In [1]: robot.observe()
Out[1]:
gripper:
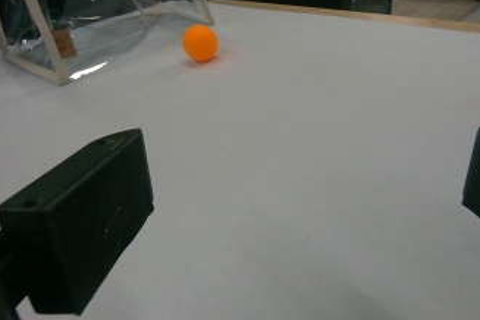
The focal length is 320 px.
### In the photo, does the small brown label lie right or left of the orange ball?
Left.

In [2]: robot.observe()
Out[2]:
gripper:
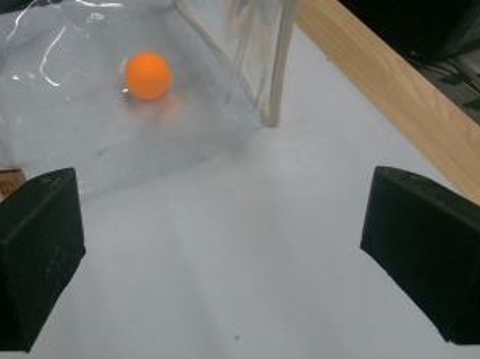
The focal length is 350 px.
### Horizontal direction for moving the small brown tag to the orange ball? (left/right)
Right.

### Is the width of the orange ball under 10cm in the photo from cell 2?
Yes.

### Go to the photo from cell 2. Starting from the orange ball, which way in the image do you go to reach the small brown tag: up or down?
Down.

